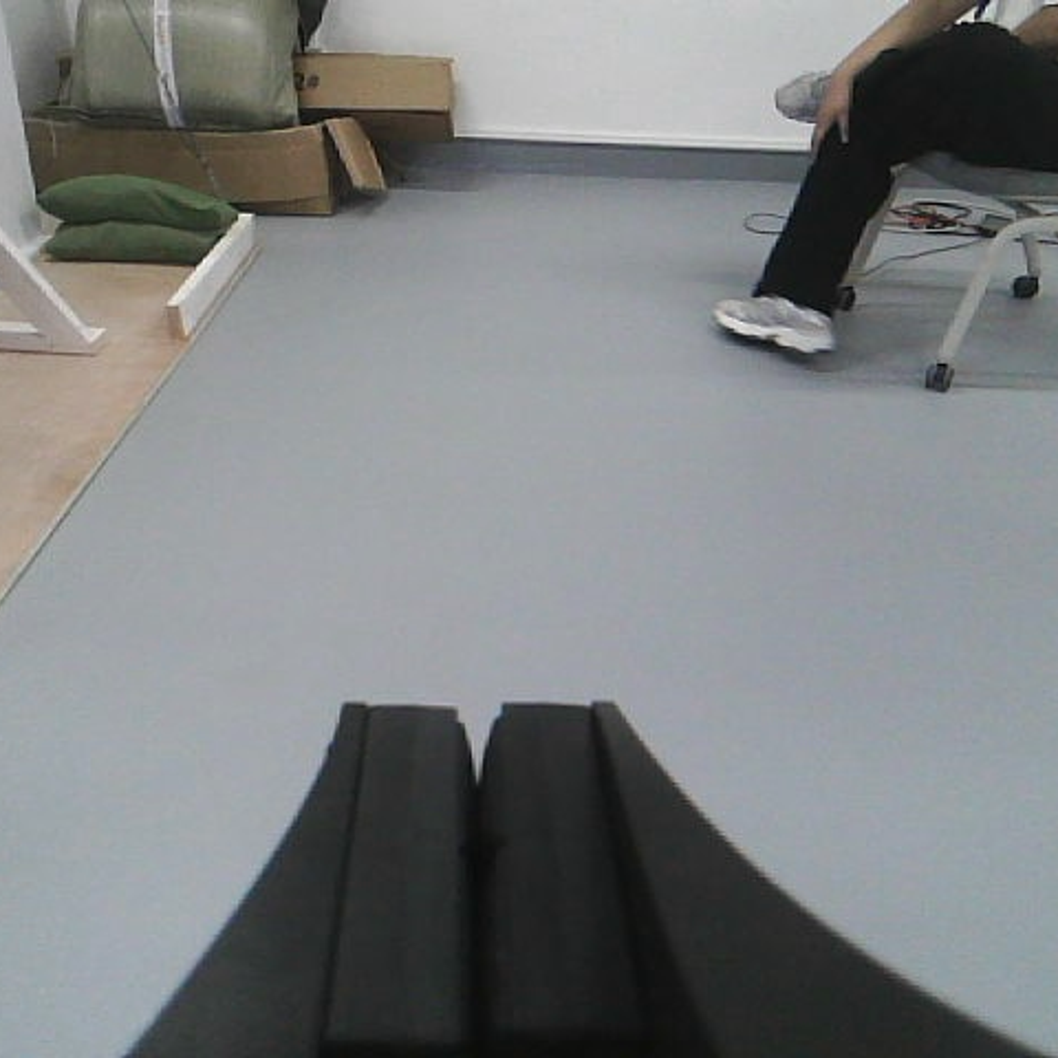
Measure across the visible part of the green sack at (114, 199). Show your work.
Physical size ≈ 47.1 cm
Edges: (40, 196), (230, 206)
Size in the image = √((230 - 40)² + (206 - 196)²) = 190 px
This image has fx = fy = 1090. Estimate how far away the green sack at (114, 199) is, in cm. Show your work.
Distance from the camera = focal length · physical size / size in the image = 1090 · 47.1 / 190 = 270.2 cm
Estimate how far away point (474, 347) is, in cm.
246.5
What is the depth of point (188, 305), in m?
2.463
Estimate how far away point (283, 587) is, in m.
1.675
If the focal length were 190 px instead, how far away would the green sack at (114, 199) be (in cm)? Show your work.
Distance from the camera = focal length · physical size / size in the image = 190 · 47.1 / 190 = 47.1 cm
